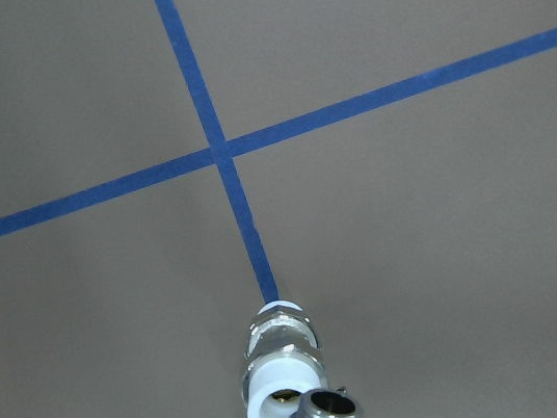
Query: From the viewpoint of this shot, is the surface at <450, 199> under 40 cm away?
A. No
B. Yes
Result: B
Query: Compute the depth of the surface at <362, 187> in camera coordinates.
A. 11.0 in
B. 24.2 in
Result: A
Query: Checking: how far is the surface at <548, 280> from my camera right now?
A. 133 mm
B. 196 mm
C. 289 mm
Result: C
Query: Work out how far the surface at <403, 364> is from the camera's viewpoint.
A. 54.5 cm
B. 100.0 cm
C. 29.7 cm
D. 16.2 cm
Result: C
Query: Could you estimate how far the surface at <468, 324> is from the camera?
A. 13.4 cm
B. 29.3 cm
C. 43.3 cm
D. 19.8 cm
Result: B
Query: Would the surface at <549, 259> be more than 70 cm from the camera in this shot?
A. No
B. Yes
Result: A
